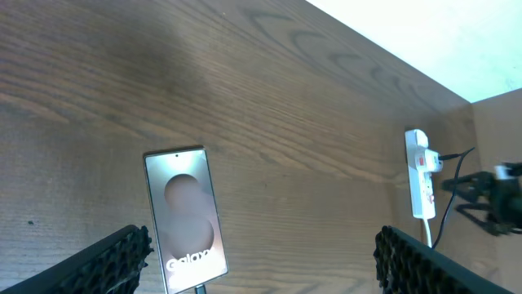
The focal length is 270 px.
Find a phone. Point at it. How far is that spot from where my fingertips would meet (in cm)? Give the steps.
Where the fingertips would meet: pixel (260, 241), depth ≈ 9.5 cm
Phone: pixel (191, 250), depth ≈ 32.0 cm
Forward = object depth - fingertip depth = 32.0 - 9.5 = 22.5 cm
Right of the fingertips ≈ -8.6 cm
Down from the fingertips ≈ 9.1 cm
Straight-line distance = √(forward² + right² + down²) = √(22.5² + (-8.6)² + 9.1²) = 25.7 cm
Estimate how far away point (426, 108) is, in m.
0.738
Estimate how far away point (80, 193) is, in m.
0.274
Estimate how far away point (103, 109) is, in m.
0.302
